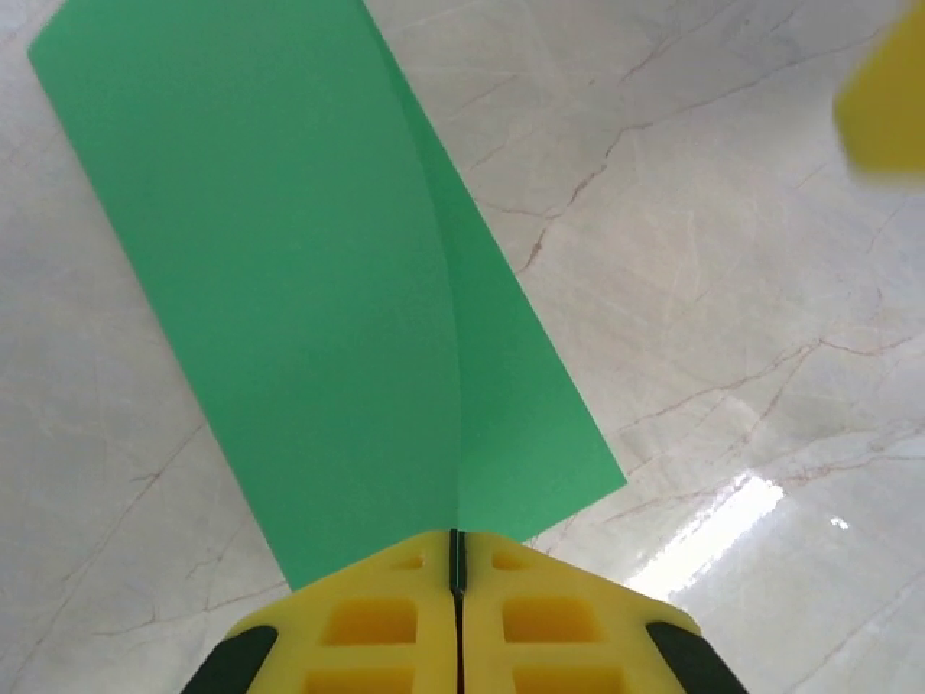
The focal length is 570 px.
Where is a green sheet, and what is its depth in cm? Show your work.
Pixel: (383, 389)
Edges: (166, 336), (462, 185)
Size in pixels = √((462 - 166)² + (336 - 185)²) = 332 px
Actual size ≈ 9.6 cm
Depth = focal length · actual size / size in pixels = 570 · 9.6 / 332 = 16.5 cm
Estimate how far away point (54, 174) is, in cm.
16.5
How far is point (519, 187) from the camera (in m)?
0.169
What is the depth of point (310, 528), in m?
0.159
